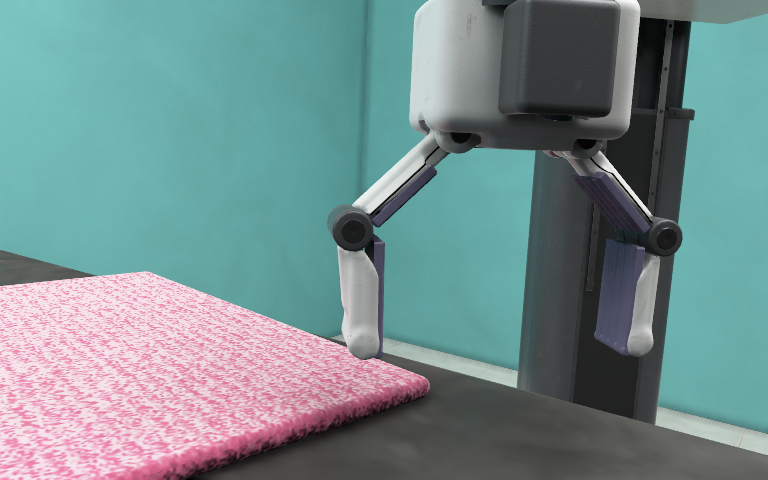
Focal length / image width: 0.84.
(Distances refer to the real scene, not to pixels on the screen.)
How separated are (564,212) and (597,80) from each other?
77.7cm

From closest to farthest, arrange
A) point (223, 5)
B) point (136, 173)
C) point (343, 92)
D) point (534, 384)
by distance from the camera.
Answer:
point (534, 384) → point (136, 173) → point (223, 5) → point (343, 92)

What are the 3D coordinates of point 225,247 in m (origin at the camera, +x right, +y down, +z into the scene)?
(-0.571, 0.027, 2.343)

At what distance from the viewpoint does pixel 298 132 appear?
2.580 metres

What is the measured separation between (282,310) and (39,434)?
2.429m

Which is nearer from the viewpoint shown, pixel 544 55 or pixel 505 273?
pixel 544 55

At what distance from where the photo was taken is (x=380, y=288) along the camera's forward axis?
237 mm

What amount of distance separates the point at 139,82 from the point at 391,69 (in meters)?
1.153

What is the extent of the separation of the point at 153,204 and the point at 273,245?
0.571 metres

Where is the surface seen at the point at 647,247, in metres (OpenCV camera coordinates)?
(0.103, 0.003, 0.254)

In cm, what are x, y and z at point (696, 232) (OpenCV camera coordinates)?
(103.6, -2.5, 215.7)

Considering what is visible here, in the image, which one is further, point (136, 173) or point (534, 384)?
point (136, 173)

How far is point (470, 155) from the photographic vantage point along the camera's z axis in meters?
2.616

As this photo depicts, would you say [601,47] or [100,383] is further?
[100,383]

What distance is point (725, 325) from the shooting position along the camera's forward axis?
2.132m

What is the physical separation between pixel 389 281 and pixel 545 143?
268.4 centimetres

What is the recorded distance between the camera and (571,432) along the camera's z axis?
27.1cm

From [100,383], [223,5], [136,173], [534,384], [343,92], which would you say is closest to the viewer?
[100,383]

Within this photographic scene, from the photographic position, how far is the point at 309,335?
0.356 meters

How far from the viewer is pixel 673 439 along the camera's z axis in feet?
0.882

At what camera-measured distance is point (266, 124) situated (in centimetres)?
243.5

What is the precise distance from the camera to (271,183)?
249.2 cm

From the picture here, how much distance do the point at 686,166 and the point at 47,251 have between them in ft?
6.533
